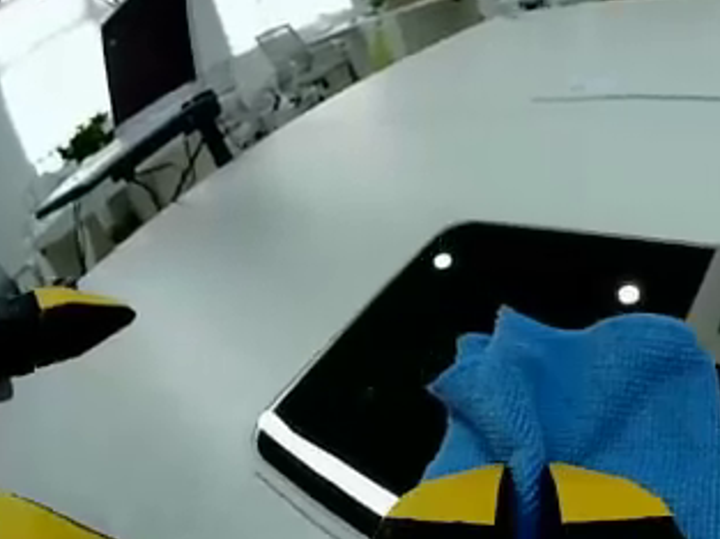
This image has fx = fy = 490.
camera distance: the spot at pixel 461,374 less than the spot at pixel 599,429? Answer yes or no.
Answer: No.
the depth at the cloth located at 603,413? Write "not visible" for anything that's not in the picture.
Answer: About 10.8 cm.
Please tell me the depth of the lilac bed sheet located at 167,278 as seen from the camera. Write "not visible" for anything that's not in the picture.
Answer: not visible
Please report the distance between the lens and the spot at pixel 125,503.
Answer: About 20.2 cm.
